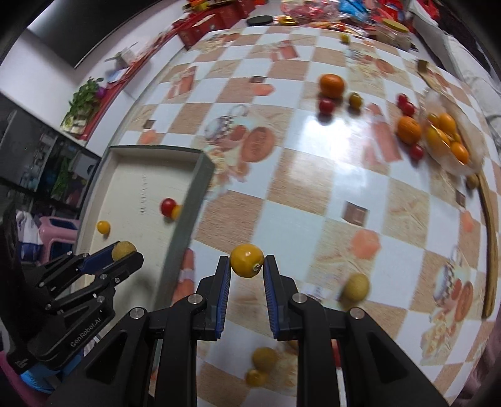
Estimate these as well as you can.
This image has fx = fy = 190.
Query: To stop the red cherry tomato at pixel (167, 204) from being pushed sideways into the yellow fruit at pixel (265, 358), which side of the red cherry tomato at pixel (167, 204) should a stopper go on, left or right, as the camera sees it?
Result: right
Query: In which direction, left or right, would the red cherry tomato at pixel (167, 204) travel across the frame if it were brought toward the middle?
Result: right
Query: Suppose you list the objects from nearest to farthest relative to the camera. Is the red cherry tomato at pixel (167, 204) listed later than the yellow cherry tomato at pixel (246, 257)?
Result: yes
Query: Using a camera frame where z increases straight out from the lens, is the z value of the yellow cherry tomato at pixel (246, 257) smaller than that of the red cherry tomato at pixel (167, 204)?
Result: yes
